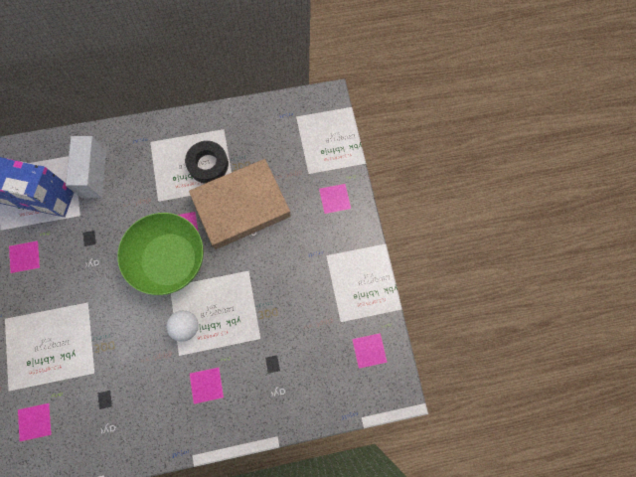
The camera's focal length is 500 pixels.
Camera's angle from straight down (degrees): 15
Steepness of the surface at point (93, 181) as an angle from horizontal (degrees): 90
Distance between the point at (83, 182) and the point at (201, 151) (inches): 7
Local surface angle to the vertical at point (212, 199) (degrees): 90
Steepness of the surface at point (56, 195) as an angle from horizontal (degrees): 90
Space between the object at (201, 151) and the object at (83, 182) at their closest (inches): 5
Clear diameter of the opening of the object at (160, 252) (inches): 5
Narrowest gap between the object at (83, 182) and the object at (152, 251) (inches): 3
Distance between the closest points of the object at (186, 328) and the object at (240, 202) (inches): 4
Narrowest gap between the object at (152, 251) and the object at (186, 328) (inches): 1
